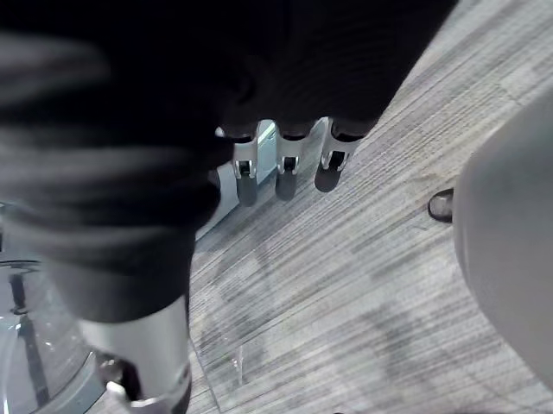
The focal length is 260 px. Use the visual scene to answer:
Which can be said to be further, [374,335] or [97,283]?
[374,335]

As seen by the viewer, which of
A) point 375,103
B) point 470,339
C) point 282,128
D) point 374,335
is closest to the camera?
point 375,103

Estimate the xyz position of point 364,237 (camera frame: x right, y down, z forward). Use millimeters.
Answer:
(200, 42, 556)

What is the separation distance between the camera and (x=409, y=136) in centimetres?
51.6

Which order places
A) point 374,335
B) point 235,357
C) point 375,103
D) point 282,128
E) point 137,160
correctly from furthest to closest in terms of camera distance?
1. point 235,357
2. point 374,335
3. point 282,128
4. point 375,103
5. point 137,160

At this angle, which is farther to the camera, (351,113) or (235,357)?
(235,357)

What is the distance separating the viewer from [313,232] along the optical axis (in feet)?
2.016

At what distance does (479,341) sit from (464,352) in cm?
3.2

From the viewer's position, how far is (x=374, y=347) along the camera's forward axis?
21.24 inches

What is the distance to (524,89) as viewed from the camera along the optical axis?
1.405 ft

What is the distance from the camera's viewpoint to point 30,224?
0.166 feet

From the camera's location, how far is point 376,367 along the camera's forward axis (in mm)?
536

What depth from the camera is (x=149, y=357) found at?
6.9 cm

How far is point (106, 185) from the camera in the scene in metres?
0.048

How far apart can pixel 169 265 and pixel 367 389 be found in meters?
0.634

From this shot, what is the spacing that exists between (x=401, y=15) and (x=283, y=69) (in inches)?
0.99

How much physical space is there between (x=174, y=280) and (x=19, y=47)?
0.167 feet

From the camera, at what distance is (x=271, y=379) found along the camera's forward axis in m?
0.662

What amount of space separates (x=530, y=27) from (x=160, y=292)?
0.684 meters

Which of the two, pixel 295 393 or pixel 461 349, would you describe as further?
pixel 295 393

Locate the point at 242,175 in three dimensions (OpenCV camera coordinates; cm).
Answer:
(-1.9, -3.0, 18.3)

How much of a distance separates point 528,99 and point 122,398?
638mm

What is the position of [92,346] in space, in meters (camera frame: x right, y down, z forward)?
(-0.045, 0.032, 0.066)
